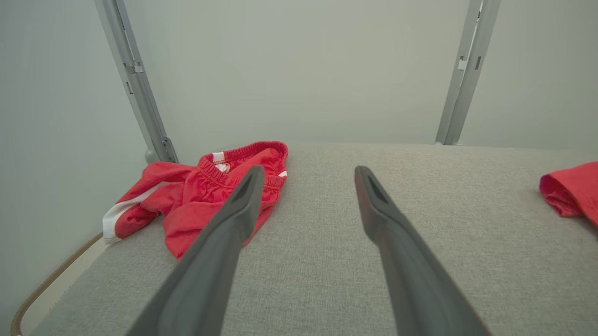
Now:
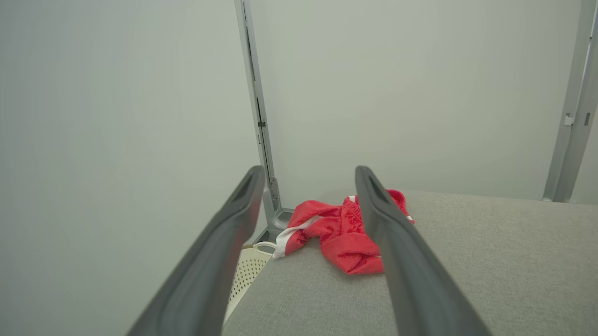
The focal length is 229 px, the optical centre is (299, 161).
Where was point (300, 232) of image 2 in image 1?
[137, 207]
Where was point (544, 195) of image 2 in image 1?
[437, 137]
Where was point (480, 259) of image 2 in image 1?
[353, 215]
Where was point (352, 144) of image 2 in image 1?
[254, 92]
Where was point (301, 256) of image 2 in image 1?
[140, 238]
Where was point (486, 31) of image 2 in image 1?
out of view
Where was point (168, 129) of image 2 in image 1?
out of view
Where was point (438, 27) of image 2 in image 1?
out of view
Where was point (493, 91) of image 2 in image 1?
[395, 28]
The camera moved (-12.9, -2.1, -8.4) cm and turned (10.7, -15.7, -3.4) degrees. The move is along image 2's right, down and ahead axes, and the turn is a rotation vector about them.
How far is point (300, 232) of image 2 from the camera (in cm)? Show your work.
Same point in image 1: (137, 207)
Lens distortion: small
Corrected for the turn = (137, 207) rotated by (-10.7, 15.7, 3.4) degrees = (209, 237)
Shift in x = 209 - 300 = -91 px
Pixels from centre = 209 - 299 = -90 px
Depth = (focal length * move right - pixels from centre * move ahead) / shift = (229 * (-12.9) - (-90) * (-8.4)) / (-91) = (-2954.1 - 756) / (-91) = -3710.1 / (-91) = 40.8 cm
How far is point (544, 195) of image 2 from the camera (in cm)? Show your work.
Same point in image 1: (437, 137)
Lens distortion: too large to triangulate
Depth ≈ 67.4 cm
